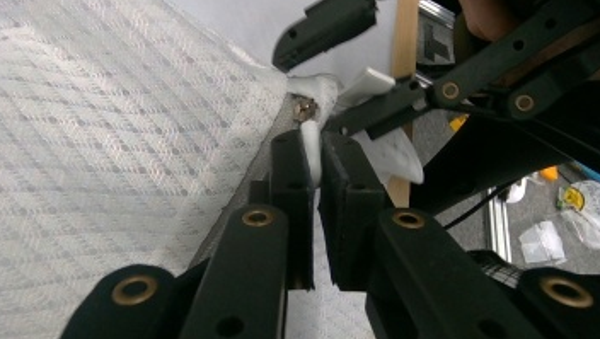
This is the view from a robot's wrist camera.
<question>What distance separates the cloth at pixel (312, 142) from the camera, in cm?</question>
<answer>~11.0 centimeters.</answer>
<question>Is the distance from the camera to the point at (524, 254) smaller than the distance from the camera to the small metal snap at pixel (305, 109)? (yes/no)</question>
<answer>No.</answer>
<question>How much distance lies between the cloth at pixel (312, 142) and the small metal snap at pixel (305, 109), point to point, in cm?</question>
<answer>~1.7 centimeters.</answer>
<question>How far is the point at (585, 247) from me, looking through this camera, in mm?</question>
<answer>~1422 millimeters.</answer>
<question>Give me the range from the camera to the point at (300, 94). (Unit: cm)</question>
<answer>~12.2 centimeters.</answer>
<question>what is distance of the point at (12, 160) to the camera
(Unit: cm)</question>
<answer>~12.2 centimeters.</answer>
